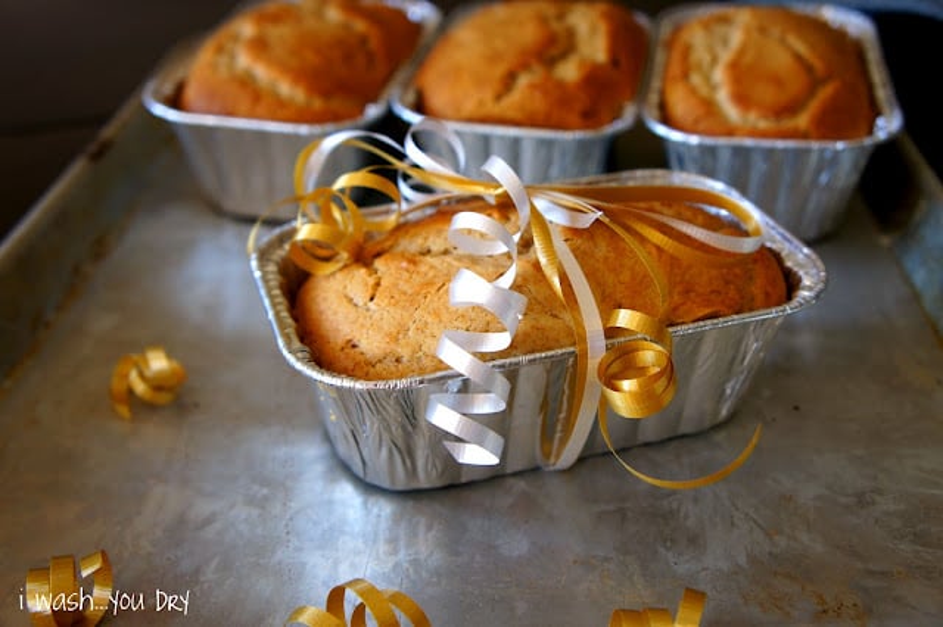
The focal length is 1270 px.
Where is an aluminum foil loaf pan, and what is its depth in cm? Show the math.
Position in the image: (538, 381)
Edges: (317, 404), (817, 298)
Apparent size = sqrt((817 - 317)**2 + (404 - 298)**2) = 511 px
Actual size ~ 13.0 cm
Depth = focal length * actual size / apparent size = 1270 * 13.0 / 511 = 32.3 cm
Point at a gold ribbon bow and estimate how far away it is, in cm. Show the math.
Position in the image: (579, 205)
Edges: (296, 161), (756, 430)
Apparent size = sqrt((756 - 296)**2 + (430 - 161)**2) = 533 px
Actual size ~ 13.6 cm
Depth = focal length * actual size / apparent size = 1270 * 13.6 / 533 = 32.4 cm
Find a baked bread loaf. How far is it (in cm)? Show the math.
Position in the image: (422, 270)
Edges: (298, 314), (775, 265)
Apparent size = sqrt((775 - 298)**2 + (314 - 265)**2) = 480 px
Actual size ~ 12.2 cm
Depth = focal length * actual size / apparent size = 1270 * 12.2 / 480 = 32.3 cm
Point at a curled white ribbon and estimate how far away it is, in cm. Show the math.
Position in the image: (503, 296)
Edges: (441, 124), (560, 468)
Apparent size = sqrt((560 - 441)**2 + (468 - 124)**2) = 364 px
Actual size ~ 8.7 cm
Depth = focal length * actual size / apparent size = 1270 * 8.7 / 364 = 30.4 cm
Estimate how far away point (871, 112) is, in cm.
41.7
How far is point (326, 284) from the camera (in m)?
0.332
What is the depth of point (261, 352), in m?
0.381
